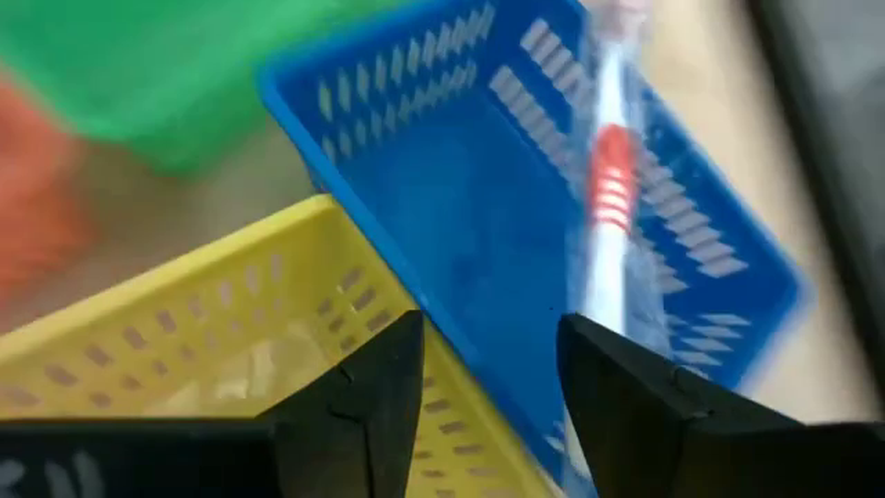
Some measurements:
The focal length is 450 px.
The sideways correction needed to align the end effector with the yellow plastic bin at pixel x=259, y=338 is 72 millimeters to the left.
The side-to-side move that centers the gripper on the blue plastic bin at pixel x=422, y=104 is 20 millimeters to the left.
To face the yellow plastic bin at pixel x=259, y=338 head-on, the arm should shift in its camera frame down.
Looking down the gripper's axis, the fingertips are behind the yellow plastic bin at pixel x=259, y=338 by 33 millimeters.
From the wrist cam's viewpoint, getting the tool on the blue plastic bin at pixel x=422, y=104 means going up.
